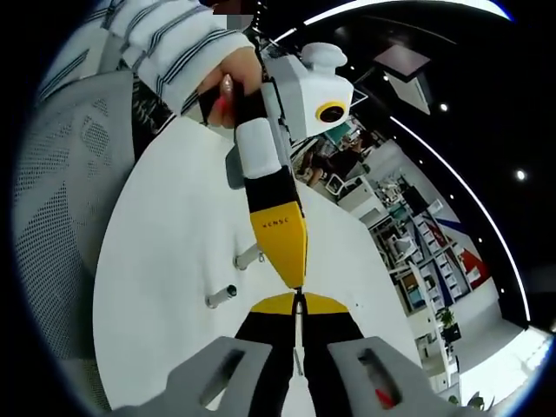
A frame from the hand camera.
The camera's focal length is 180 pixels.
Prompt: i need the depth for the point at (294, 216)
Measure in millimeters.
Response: 103 mm

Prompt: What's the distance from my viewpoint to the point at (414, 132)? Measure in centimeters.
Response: 387.9 cm

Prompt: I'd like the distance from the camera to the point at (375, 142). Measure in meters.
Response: 5.544 m

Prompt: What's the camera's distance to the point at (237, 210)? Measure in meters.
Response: 0.363 m

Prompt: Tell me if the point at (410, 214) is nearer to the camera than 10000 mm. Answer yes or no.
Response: yes

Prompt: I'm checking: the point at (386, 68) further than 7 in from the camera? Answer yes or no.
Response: yes

